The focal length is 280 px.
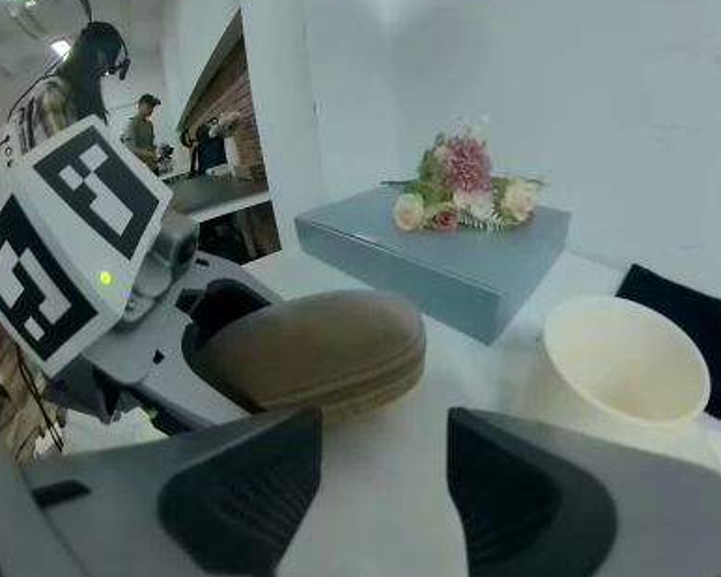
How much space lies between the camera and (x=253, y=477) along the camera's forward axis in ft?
0.223

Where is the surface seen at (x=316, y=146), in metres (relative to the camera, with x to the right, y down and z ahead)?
(-0.090, -0.281, 0.518)

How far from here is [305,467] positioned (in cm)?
9.0

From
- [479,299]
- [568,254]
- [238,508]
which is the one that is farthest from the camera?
[568,254]

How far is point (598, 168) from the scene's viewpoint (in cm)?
29.3

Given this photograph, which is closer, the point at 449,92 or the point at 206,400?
the point at 206,400

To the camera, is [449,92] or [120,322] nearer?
[120,322]

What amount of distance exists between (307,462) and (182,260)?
11.8 cm

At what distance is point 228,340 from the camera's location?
159mm

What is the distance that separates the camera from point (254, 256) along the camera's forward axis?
228.1 cm

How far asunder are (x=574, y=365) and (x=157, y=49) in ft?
18.551

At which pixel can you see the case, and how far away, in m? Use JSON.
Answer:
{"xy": [318, 346], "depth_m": 0.144}

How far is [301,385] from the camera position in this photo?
13.9 centimetres

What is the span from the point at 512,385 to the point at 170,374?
22.0 cm

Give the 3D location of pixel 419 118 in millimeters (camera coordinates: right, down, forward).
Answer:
(118, -350, 512)

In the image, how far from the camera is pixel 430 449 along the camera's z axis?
0.166 metres

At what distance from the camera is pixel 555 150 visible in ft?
1.091

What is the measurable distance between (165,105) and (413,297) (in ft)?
16.846
